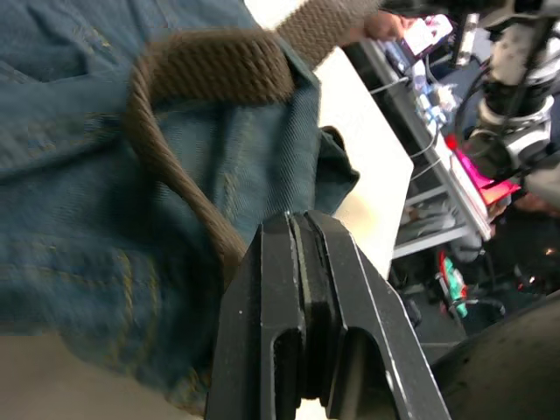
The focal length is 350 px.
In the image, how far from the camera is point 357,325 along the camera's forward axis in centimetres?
5.8

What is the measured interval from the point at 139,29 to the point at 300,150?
0.544ft

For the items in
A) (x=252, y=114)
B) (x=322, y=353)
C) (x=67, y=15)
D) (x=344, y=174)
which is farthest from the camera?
(x=344, y=174)

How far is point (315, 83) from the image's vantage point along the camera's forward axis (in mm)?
172

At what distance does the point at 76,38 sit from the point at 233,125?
121 millimetres

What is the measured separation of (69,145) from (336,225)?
0.107 metres

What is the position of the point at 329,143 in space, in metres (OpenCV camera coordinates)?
(0.044, -0.057, 0.302)

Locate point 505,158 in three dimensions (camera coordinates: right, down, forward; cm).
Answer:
(25.6, -5.7, 38.3)

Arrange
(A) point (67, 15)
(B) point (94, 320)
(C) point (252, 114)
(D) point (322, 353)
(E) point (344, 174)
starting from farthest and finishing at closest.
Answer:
(E) point (344, 174), (A) point (67, 15), (C) point (252, 114), (B) point (94, 320), (D) point (322, 353)

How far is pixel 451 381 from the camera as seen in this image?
0.913 ft

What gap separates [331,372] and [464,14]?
306 millimetres

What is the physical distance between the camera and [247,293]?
6.2cm

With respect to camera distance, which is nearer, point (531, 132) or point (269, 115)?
point (269, 115)

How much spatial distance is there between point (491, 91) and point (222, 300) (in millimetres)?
394

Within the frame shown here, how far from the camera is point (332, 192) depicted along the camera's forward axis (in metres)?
0.314

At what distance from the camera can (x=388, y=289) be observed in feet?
0.218

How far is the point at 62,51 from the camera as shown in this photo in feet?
0.603

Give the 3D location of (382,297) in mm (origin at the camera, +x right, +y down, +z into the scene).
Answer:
(19, 17, 64)

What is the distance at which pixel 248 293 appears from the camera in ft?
0.205

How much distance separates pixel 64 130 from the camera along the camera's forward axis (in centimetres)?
13.1

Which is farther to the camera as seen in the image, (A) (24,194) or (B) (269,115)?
(B) (269,115)

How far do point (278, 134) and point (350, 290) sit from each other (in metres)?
0.104

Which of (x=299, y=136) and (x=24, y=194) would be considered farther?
(x=299, y=136)
